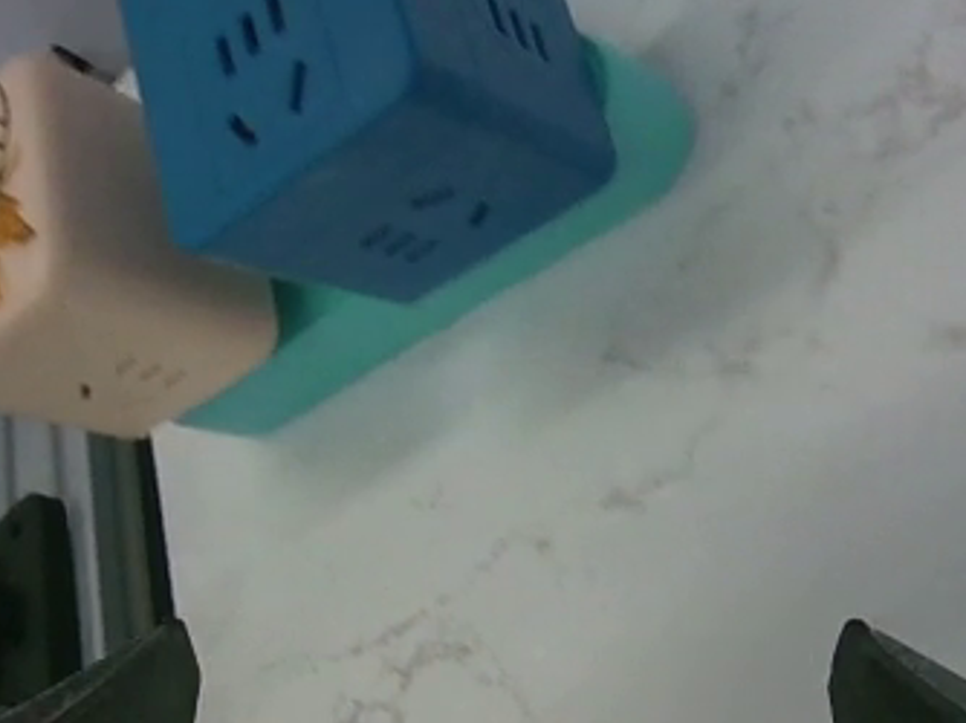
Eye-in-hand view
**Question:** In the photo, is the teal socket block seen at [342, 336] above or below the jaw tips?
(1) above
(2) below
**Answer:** 1

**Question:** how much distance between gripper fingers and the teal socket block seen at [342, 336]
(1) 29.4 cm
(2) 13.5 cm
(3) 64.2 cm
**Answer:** 2

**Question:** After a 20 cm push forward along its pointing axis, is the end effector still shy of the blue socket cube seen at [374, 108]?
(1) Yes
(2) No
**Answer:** 2

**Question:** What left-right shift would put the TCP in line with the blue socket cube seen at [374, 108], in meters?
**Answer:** 0.020 m left

